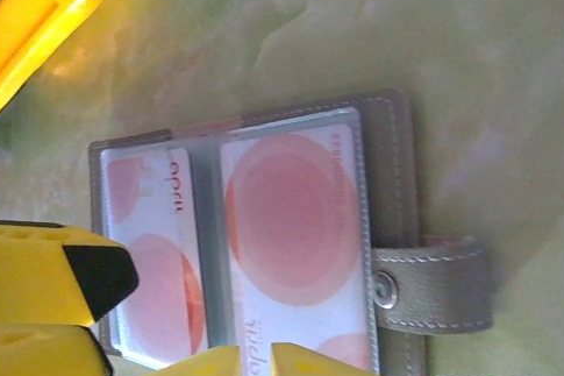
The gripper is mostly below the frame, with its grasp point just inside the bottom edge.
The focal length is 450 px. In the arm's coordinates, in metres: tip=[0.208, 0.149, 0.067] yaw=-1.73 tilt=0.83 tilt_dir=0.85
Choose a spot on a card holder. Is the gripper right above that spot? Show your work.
Card holder: pixel (426, 283)
Where the gripper would land: (362, 315)
Offset right in the image ~ 0.018 m
Offset up in the image ~ 0.012 m
Image right, in the arm's axes = (cos(yaw), sin(yaw)) = (cos(-1.73), sin(-1.73)) = (-0.159, -0.987)
Image up, in the arm's axes = (-sin(yaw), cos(yaw)) = (0.987, -0.159)
Move = offset right * image right + offset up * image up = 0.018 * (-0.159, -0.987) + 0.012 * (0.987, -0.159) = (0.009, -0.020) m
Goal = tip + move = (0.208, 0.149) + (0.009, -0.020) = (0.217, 0.129) m
Distance to move = sqrt(0.009**2 + (-0.020)**2) = 0.022 m
Lined up (within 0.02 m)? 0.022 >= 0.02, so no
